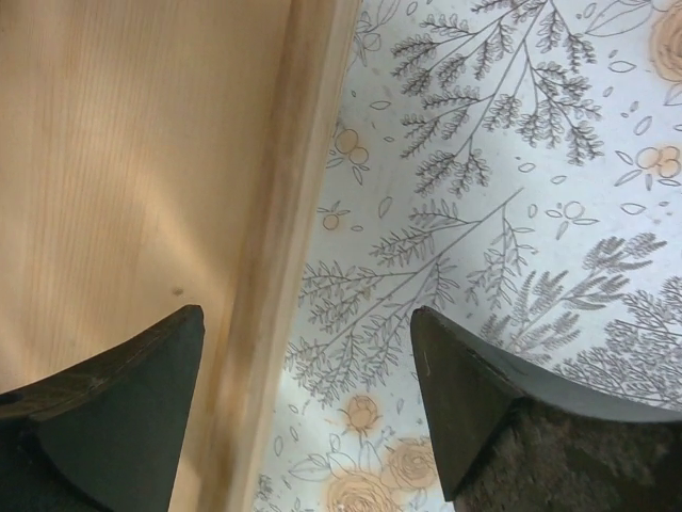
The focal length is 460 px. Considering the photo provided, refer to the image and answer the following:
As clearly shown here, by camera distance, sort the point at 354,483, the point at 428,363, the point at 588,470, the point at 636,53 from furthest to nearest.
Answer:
the point at 354,483 > the point at 636,53 > the point at 428,363 > the point at 588,470

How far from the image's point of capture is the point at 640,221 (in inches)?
8.55

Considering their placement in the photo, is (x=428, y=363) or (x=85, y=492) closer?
(x=85, y=492)

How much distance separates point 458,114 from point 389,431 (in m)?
0.169

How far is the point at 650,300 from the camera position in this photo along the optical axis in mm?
220

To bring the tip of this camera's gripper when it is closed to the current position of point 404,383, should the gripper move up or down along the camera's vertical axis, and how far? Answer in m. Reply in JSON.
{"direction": "down", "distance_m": 0.048}

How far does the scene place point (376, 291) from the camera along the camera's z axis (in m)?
0.245

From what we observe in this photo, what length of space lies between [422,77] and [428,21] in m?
0.026

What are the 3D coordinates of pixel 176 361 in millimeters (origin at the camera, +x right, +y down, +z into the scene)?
(-43, 27, 117)

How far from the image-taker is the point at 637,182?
21.5cm

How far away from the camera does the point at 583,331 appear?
22.7 cm

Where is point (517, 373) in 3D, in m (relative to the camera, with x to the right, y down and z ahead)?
(0.034, 0.023, 0.092)

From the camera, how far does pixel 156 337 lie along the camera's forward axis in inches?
4.31

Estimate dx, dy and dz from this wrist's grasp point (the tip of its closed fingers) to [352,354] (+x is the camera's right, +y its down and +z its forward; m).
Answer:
(0.017, 0.034, 0.103)

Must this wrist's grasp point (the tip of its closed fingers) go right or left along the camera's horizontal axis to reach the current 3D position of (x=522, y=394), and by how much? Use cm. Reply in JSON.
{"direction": "right", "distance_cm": 4.2}

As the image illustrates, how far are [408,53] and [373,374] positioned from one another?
0.543ft

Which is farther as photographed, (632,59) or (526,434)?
(632,59)

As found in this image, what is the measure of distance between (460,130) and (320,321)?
4.80 inches

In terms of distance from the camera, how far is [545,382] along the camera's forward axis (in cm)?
8.8

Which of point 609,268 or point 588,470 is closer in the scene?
point 588,470

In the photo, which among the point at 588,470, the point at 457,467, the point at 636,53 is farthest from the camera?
the point at 636,53

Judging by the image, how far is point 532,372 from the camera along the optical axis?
0.306ft

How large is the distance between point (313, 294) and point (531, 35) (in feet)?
0.535

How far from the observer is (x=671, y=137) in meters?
0.211

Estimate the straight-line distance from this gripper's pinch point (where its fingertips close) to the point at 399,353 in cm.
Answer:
11.1

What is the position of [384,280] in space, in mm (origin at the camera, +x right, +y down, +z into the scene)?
(22, 13, 244)

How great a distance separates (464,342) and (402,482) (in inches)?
7.04
